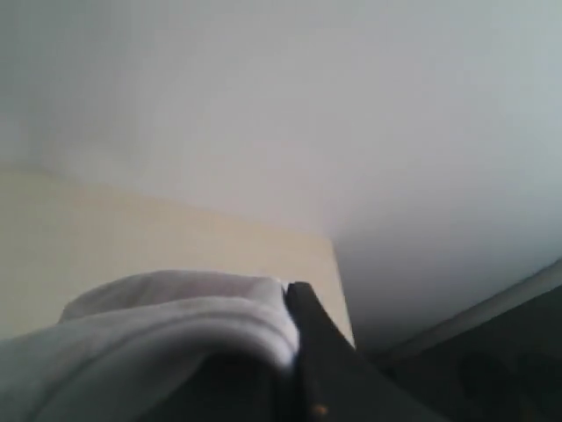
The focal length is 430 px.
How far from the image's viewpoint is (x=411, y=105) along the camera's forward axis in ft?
1.88

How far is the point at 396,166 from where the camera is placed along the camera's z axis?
0.67 m

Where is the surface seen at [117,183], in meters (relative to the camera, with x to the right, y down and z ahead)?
(-0.248, -0.015, 0.664)

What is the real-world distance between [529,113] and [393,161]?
188 millimetres

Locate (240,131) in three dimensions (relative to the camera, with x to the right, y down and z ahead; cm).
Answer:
(-5.4, -8.5, 59.5)

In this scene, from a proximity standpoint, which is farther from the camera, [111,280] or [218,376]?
[111,280]

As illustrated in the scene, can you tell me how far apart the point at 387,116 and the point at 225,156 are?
235 millimetres

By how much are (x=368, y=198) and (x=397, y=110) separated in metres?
0.19

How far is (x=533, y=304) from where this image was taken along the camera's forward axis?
101.4 cm

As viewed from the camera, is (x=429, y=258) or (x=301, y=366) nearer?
(x=301, y=366)

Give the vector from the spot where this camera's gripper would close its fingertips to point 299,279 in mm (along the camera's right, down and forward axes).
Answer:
(31, 110, 605)

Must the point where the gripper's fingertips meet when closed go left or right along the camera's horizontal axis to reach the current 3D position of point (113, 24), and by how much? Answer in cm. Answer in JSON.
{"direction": "left", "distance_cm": 17.8}

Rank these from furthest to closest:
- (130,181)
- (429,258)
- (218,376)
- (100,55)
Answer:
(429,258) → (130,181) → (100,55) → (218,376)

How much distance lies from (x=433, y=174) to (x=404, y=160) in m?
0.07

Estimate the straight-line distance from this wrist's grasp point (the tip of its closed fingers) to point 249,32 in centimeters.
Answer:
41.8

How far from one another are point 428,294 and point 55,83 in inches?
35.15

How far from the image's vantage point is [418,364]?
1333 millimetres

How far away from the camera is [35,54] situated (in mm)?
486

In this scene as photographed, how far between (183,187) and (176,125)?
0.430 ft

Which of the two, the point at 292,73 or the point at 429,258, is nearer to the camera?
the point at 292,73

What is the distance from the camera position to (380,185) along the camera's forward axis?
70.4 centimetres

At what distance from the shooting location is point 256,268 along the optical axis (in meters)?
0.69

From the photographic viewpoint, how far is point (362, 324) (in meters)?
1.17

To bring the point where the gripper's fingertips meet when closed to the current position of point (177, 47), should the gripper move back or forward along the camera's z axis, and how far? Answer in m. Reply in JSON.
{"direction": "forward", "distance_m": 0.370}

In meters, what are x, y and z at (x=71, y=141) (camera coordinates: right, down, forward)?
(-0.283, -0.070, 0.592)

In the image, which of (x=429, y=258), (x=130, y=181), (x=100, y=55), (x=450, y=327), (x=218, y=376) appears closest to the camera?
(x=218, y=376)

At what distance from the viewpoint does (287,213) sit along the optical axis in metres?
0.75
